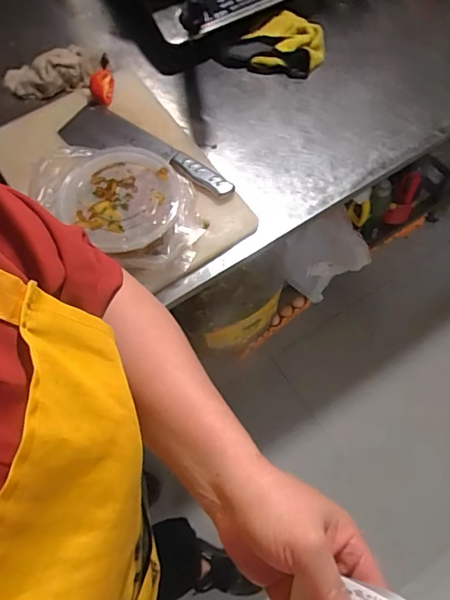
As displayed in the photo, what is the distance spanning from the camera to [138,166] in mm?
632

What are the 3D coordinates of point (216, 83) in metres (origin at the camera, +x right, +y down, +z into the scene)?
(-0.015, -0.373, 0.791)

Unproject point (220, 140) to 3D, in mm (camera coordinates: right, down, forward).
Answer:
(-7, -261, 751)

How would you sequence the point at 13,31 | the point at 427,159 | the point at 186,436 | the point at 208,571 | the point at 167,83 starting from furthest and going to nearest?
the point at 427,159
the point at 208,571
the point at 13,31
the point at 167,83
the point at 186,436

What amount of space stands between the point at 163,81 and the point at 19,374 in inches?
28.06

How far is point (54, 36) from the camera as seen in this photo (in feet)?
3.16

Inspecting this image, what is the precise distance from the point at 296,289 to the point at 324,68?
2.048 feet

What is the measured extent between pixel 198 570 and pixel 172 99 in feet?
3.44

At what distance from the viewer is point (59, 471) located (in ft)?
0.78

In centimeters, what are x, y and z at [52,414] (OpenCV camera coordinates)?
(-8.9, 6.0, 23.8)

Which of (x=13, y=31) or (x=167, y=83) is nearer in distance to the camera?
(x=167, y=83)

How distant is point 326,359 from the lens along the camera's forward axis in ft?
5.41

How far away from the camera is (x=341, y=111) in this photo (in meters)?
0.77

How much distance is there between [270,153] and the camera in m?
0.74

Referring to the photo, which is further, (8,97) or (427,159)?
(427,159)

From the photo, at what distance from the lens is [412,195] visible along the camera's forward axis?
4.032 feet

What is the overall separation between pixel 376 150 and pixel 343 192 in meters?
0.11

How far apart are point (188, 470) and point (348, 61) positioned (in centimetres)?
77.9

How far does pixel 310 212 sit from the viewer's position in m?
0.70

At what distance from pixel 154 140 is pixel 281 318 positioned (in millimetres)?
765

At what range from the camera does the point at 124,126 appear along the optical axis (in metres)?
0.76

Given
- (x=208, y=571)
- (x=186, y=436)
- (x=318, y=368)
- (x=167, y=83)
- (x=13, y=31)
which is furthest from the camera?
(x=318, y=368)

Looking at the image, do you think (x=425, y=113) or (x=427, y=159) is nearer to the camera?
(x=425, y=113)
